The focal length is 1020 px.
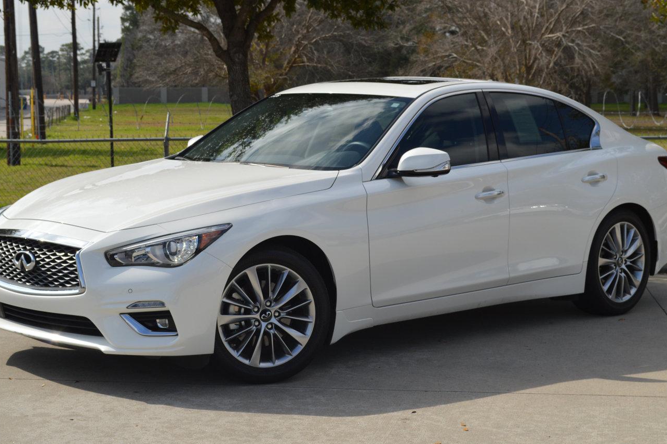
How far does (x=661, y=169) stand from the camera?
7.95m

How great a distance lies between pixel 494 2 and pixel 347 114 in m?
37.9

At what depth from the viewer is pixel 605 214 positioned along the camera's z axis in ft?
24.6

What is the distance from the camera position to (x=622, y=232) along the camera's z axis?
7658 millimetres

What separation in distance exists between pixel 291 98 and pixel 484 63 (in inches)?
1450

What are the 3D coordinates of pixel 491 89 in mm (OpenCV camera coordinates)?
(1112, -936, 7168)

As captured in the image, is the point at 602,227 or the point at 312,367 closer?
the point at 312,367

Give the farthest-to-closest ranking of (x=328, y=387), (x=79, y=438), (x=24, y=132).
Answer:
(x=24, y=132) → (x=328, y=387) → (x=79, y=438)

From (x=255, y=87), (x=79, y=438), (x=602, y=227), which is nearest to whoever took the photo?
(x=79, y=438)

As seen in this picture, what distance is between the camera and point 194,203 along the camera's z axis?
566 centimetres

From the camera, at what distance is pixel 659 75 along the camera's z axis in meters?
66.5

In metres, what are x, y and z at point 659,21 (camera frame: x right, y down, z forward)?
(4.88, -3.01, 15.21)

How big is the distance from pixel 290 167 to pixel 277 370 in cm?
134

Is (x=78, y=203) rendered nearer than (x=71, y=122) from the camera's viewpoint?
Yes

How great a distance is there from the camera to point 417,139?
21.6ft

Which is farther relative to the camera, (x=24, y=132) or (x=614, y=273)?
(x=24, y=132)

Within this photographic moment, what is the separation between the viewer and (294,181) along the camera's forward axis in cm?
602

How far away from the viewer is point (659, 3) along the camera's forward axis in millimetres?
14980

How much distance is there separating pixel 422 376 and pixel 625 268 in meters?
2.42

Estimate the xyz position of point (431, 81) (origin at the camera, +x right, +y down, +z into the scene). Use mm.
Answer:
(704, -1004, 7270)

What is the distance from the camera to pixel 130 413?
5293mm

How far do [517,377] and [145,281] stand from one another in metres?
2.29

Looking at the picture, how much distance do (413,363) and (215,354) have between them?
1.38m
